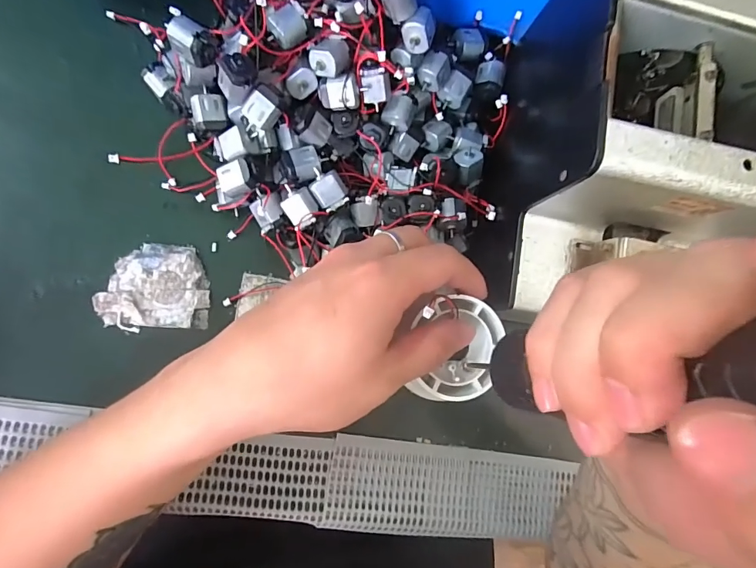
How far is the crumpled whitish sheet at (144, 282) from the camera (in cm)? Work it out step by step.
Edge pixels: (92, 297), (210, 297)
Real span ≈ 7.5 cm
Span in the image = 210 − 92 = 118 px
Focal length ≈ 440 px
Distance = focal length × real span / span in the image = 440 × 7.5 / 118 = 28.0 cm
